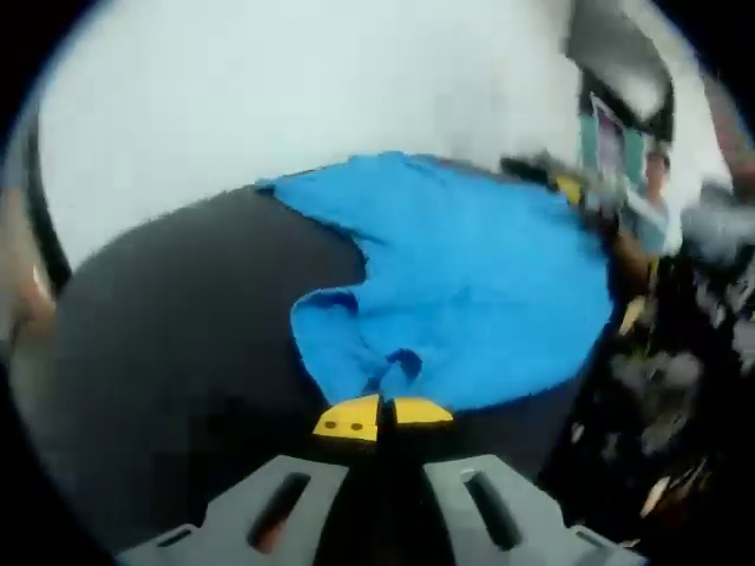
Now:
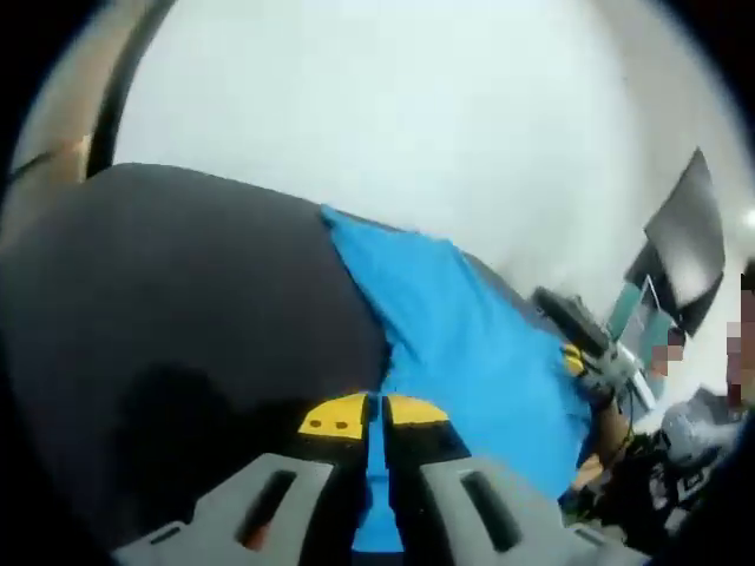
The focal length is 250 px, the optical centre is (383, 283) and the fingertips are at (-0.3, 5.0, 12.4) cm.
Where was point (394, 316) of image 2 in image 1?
[361, 228]
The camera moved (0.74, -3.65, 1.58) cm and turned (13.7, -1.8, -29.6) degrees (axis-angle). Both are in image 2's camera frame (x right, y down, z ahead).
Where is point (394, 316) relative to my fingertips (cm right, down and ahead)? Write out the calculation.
Same point in image 1: (361, 228)
Lens distortion: small
Corrected for the turn = (361, 228) rotated by (-13.7, 1.8, 29.6) degrees = (383, 285)
Parallax in y = 285 - 316 = -31 px
Pixels from centre = 285 - 283 = 2 px
Depth = (focal length × move down - pixels from centre × move ahead) / parallax = (250 × (-3.65) - 2 × 1.58) / (-31) = (-912.5 - 3.16) / (-31) = -915.66 / (-31) = 29.5 cm
Right of the camera = (x - centre x) × depth / focal length = (394 - 383) × 29.5 / 250 = 1.3 cm
Down from the camera = (y - centre y) × depth / focal length = (316 - 283) × 29.5 / 250 = 3.9 cm
From the fingertips = (right, down, depth) - fingertips = (1.3, 3.9, 29.5) - (-0.3, 5.0, 12.4) = (1.6, -1.1, 17.1) cm
Between the fingers? no
